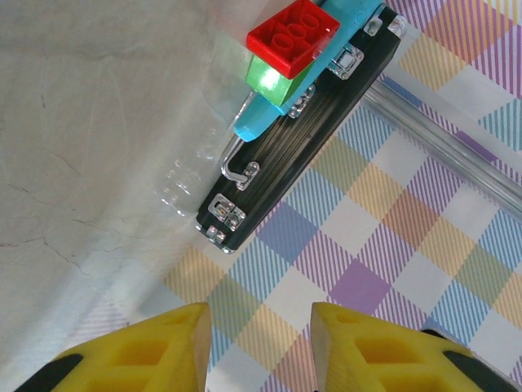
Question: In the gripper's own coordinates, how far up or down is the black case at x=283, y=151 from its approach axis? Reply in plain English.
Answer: Go 2.8 cm down.

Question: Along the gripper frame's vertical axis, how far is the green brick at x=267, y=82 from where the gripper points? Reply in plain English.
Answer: It's 4.7 cm up.

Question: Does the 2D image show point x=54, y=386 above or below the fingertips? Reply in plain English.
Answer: In the 2D image, point x=54, y=386 is below the fingertips.

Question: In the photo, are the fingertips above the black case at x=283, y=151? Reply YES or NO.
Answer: NO.

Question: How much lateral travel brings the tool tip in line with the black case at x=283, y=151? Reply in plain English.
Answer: Something like 2.7 cm right.

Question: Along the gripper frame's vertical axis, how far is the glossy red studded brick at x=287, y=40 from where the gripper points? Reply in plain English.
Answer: Move 7.3 cm up.

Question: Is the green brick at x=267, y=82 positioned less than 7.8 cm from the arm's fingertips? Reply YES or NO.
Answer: NO

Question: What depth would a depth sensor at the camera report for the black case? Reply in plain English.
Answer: I'd say 32.4 cm.

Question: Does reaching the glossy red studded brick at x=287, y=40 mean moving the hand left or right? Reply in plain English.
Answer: Confirmed: right.

